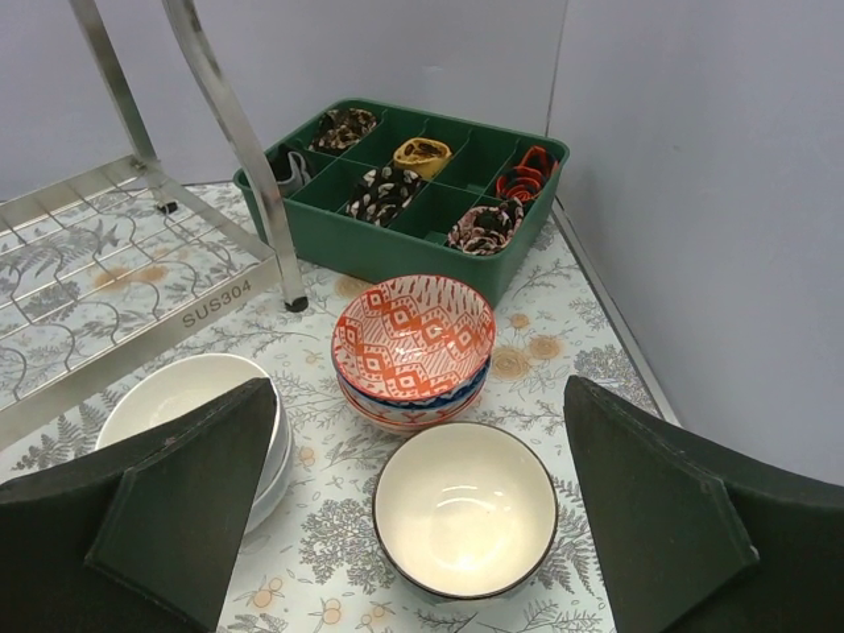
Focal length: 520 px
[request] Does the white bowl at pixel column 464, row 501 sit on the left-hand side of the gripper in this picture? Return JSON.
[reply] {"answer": false}
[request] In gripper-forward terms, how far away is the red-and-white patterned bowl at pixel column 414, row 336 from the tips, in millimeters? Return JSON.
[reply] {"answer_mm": 182}
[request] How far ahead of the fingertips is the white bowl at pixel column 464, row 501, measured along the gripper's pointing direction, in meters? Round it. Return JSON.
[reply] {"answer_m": 0.05}
